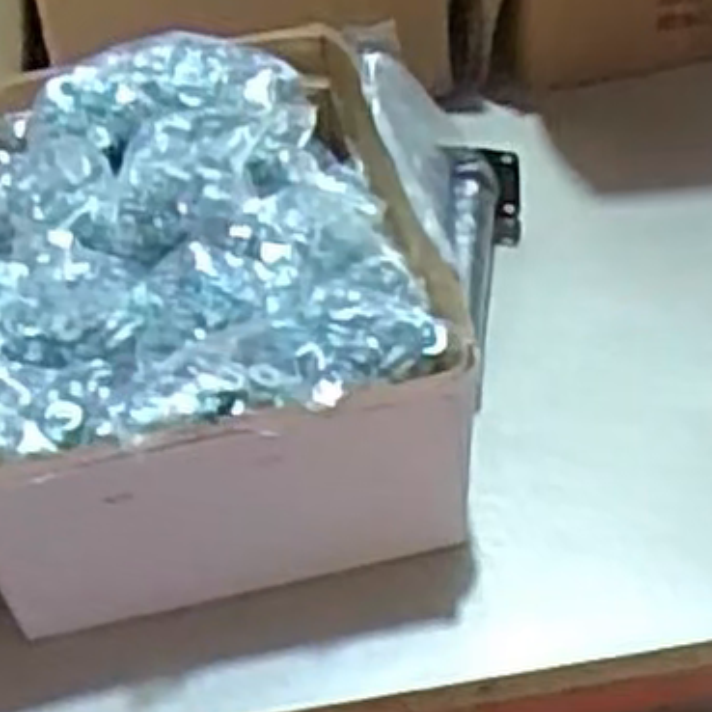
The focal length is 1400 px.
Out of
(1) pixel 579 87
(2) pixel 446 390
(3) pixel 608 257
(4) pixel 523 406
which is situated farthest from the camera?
(1) pixel 579 87

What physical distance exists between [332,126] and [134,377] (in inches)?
9.20

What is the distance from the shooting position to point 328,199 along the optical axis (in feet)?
2.231

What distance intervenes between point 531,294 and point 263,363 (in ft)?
0.697

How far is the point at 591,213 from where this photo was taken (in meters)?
0.793

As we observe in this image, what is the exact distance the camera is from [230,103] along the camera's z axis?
674mm

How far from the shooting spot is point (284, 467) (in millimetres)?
570

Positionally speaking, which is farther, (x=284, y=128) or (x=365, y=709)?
(x=284, y=128)

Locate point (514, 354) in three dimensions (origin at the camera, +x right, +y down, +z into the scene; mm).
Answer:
(81, -1, 714)

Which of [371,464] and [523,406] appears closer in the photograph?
[371,464]

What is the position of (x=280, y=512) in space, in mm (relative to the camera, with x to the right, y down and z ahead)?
(-31, 65, 586)

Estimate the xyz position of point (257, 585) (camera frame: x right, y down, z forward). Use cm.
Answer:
(-4.3, 10.1, 61.8)

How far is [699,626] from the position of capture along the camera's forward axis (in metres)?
0.588

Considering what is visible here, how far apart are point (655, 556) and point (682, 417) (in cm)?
8.6

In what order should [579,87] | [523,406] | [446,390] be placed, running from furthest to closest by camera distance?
[579,87] → [523,406] → [446,390]

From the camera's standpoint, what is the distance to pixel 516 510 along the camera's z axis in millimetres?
648

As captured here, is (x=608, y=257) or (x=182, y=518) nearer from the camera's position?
(x=182, y=518)

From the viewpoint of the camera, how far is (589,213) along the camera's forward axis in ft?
2.602

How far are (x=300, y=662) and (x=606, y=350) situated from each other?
231 mm

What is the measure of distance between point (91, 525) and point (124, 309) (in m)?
0.100

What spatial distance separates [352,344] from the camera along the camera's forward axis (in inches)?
22.89

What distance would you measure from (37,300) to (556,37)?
0.399 meters

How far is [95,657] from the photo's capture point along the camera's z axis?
607mm
